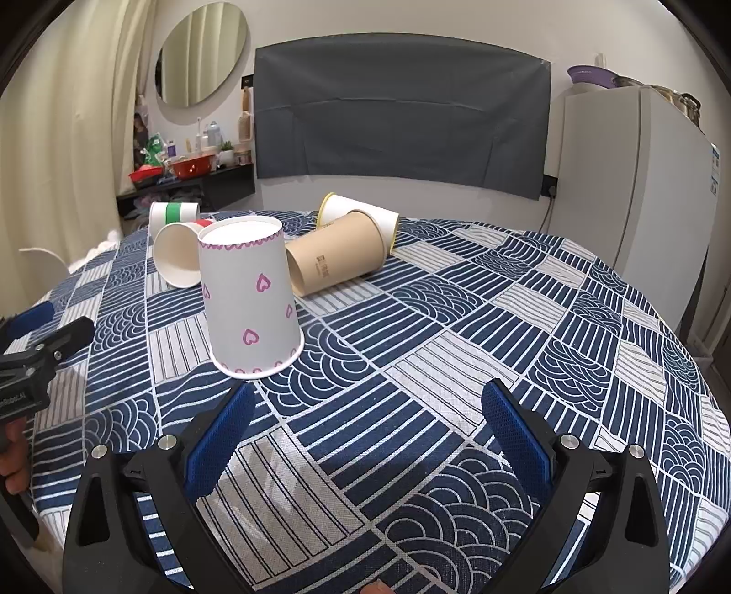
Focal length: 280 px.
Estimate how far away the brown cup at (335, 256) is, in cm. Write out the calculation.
True size ≈ 5.4 cm
Edges: (324, 226), (344, 281)
Apparent size = √((344 − 324)² + (281 − 226)²) = 59 px
Depth = focal length × true size / apparent size = 280 × 5.4 / 59 = 25.6 cm
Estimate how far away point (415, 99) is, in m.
0.799
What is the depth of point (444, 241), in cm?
40.6
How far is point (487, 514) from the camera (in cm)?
9.9
